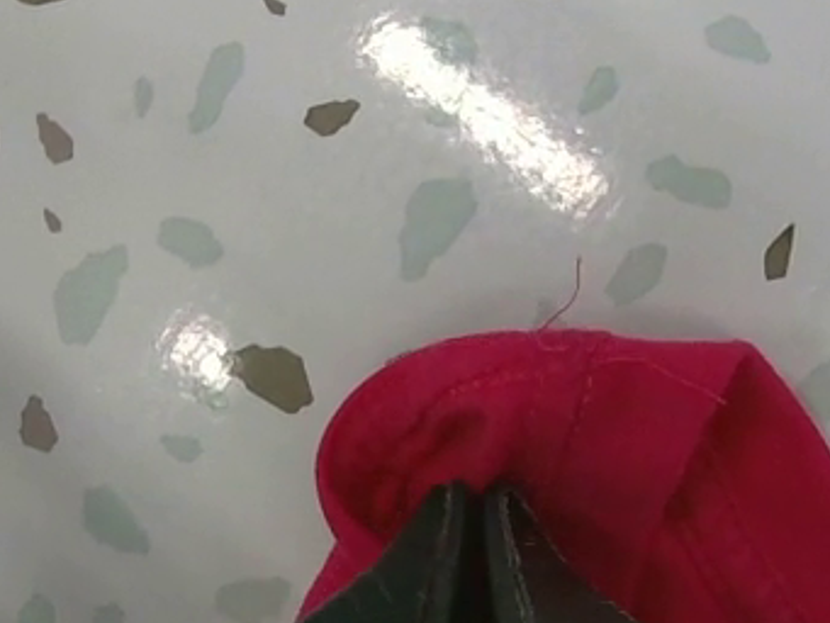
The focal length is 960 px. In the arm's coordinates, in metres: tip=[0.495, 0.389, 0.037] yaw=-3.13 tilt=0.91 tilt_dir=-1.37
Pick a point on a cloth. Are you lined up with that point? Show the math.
Cloth: pixel (680, 475)
Where the gripper would land, going straight down: (470, 507)
Gap right in the image ≈ 0.031 m
Gap up in the image ≈ 0.005 m
Image right, in the arm's axes = (cos(yaw), sin(yaw)) = (cos(-3.13), sin(-3.13)) = (-1.000, -0.012)
Image up, in the arm's axes = (-sin(yaw), cos(yaw)) = (0.012, -1.000)
Move = gap right × image right + gap up × image up = 0.031 × (-1.000, -0.012) + 0.005 × (0.012, -1.000) = (-0.031, -0.005) m
New position = tip + move = (0.495, 0.389) + (-0.031, -0.005) = (0.464, 0.384) m
Distance to move = √((-0.031)² + (-0.005)²) = 0.031 m
Lined up (within 0.02 m)? 0.031 ≥ 0.02, so no
